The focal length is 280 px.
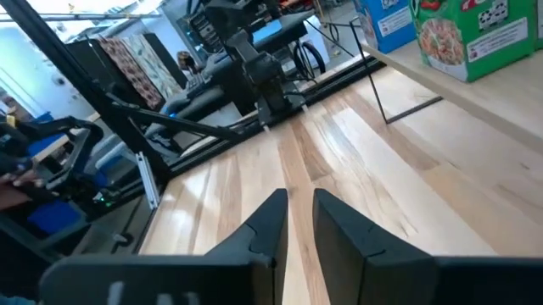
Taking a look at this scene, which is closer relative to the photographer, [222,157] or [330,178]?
[330,178]

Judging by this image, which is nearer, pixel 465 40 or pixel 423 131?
pixel 465 40

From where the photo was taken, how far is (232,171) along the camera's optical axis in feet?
2.021

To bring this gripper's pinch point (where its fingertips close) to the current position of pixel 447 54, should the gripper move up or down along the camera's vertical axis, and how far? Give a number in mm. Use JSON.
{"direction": "up", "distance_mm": 95}

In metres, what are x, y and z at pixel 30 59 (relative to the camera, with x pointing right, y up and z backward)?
(-3.316, 1.294, -3.652)

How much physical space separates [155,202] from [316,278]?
1.616ft

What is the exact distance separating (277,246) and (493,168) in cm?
34.6

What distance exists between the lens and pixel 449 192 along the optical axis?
30.9 centimetres

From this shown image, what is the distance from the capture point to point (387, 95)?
54.7 centimetres

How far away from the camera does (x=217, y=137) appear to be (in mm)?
700

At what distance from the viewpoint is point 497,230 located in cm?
25.3

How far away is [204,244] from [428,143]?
0.376 meters

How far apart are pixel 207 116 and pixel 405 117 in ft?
2.660

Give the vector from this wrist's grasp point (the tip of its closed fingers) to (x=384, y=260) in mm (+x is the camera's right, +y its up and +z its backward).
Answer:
(12, -3, 54)

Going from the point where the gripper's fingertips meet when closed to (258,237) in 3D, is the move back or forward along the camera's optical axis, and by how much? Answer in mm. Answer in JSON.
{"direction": "back", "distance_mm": 43}

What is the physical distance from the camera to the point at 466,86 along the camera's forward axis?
0.639ft

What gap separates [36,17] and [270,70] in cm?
49.3

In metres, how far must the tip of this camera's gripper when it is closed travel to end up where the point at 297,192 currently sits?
0.337

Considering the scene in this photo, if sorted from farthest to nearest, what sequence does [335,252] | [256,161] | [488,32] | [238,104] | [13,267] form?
1. [13,267]
2. [238,104]
3. [256,161]
4. [488,32]
5. [335,252]

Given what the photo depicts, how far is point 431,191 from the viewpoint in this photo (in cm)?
32.2

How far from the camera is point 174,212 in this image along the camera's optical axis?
59.4 cm

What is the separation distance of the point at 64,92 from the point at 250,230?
16.186ft

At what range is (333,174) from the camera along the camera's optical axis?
433 millimetres

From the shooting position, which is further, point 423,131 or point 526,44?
point 423,131

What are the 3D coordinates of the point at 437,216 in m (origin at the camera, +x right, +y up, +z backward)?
(0.175, -0.066, -0.293)

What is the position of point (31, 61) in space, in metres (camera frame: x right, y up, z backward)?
(-3.304, 1.275, -3.664)

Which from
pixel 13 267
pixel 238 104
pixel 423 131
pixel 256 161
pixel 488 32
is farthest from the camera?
pixel 13 267
